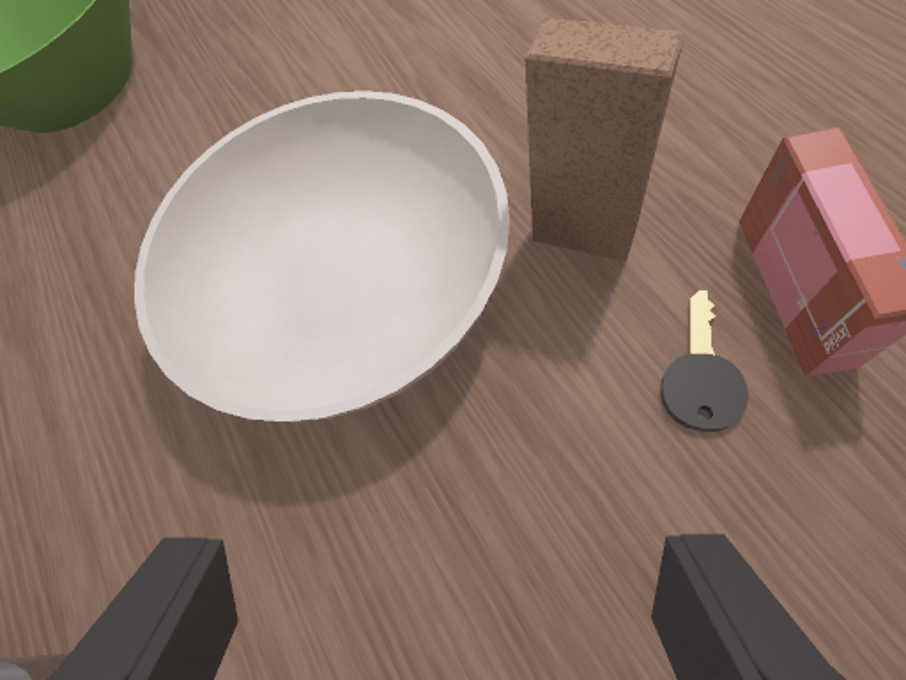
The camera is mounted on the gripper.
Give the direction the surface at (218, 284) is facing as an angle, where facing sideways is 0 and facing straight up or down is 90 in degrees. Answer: 53
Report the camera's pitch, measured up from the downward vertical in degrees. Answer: 26
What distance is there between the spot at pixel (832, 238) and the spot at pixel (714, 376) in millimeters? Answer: 44
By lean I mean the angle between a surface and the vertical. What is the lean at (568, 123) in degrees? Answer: 0
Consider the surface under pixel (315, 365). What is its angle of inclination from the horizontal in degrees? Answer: 20
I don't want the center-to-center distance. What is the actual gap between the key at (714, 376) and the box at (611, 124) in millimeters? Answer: 23
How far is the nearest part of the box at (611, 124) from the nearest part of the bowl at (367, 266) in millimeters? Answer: 7
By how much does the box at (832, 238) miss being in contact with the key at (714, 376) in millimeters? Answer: 16
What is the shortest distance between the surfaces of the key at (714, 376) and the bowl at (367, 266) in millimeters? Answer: 54
